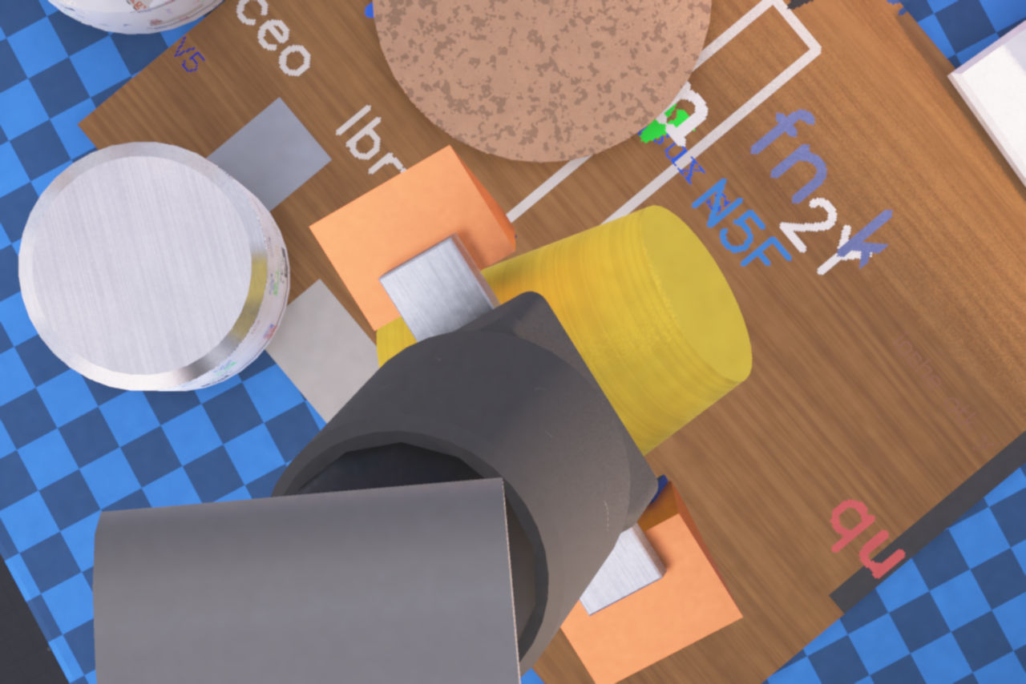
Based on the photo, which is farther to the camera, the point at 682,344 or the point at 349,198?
the point at 349,198

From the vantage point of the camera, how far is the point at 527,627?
3.182 feet

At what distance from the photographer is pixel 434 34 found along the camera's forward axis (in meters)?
1.241

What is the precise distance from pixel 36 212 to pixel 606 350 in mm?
158

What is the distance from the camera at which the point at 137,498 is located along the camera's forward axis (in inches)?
48.96

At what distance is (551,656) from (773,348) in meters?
0.111

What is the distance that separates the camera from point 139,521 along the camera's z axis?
2.948ft

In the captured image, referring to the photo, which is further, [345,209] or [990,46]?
[990,46]

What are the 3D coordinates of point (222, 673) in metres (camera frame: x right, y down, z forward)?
(-0.059, 0.068, 0.870)

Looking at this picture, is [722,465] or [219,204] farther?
[722,465]

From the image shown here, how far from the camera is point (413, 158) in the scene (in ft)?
4.082

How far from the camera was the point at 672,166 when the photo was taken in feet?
4.082

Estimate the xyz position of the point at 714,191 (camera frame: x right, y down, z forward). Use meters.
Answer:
(0.059, -0.044, 1.244)

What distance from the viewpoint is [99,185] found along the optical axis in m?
1.122

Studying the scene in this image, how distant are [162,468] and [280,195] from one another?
8.7 cm

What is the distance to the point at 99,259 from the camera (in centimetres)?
112.2

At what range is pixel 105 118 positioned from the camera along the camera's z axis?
4.082ft

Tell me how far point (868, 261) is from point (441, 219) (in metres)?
0.218

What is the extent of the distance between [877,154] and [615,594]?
222 mm

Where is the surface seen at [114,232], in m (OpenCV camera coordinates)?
(-0.105, -0.029, 1.122)

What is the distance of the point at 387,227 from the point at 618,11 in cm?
19.6
